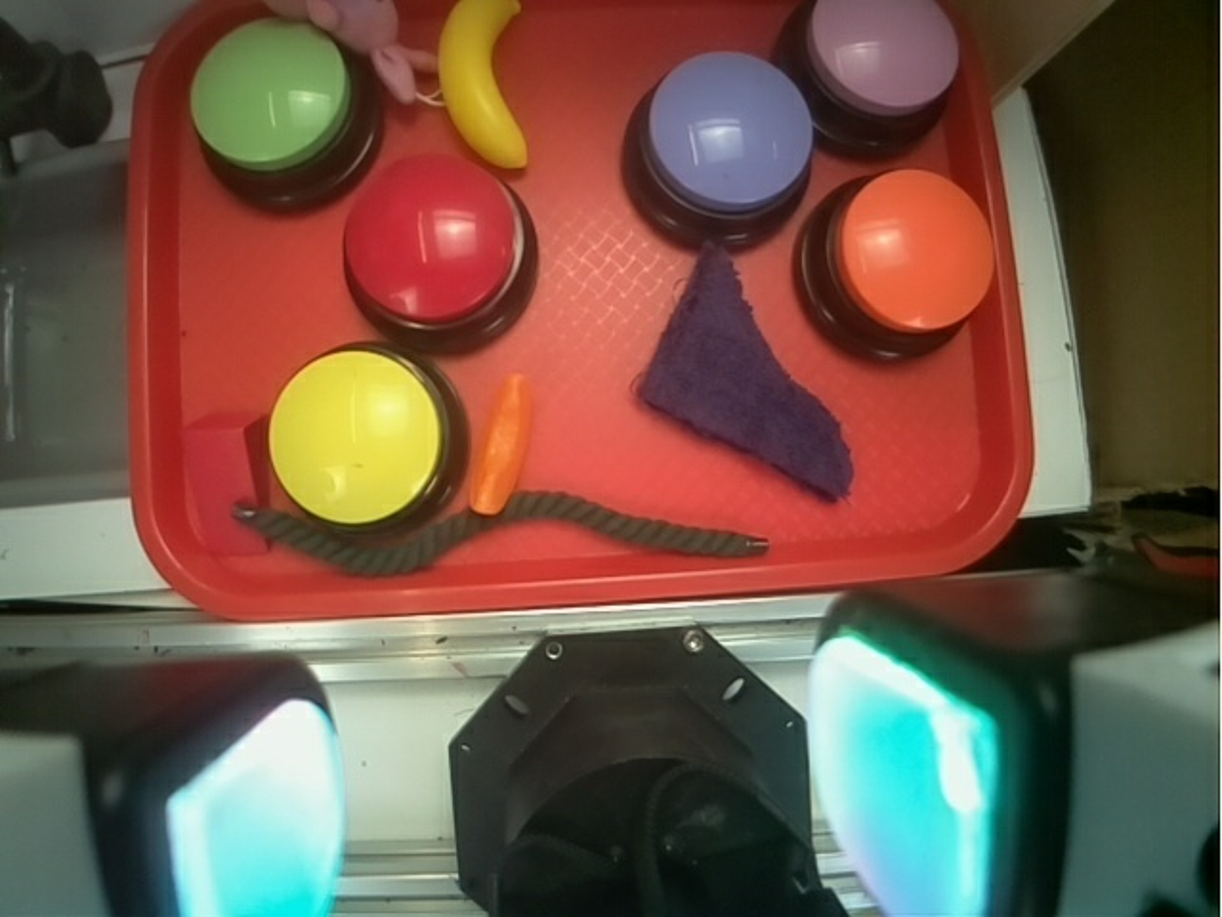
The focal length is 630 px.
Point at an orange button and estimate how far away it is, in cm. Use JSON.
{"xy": [913, 253], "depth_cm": 25.4}
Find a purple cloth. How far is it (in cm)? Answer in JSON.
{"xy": [715, 377], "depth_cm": 27.0}
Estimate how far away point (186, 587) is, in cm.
27.4
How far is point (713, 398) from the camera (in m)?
0.271
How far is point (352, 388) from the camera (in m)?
0.256
